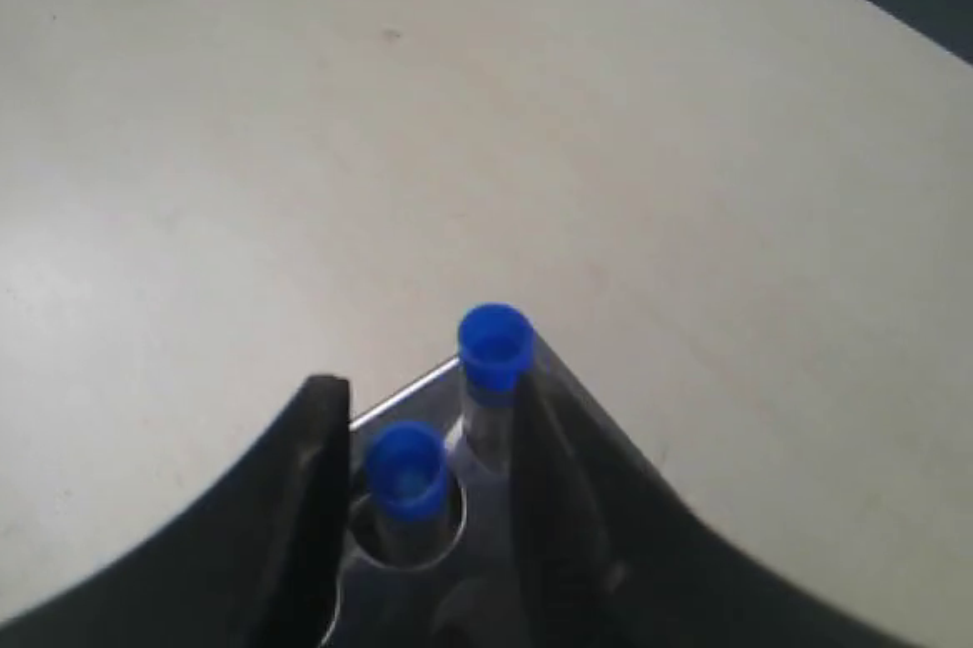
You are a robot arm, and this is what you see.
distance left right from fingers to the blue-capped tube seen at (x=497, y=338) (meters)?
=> For the blue-capped tube seen at (x=497, y=338): 0.010m right.
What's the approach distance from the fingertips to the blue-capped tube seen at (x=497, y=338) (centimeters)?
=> 1.3cm more.
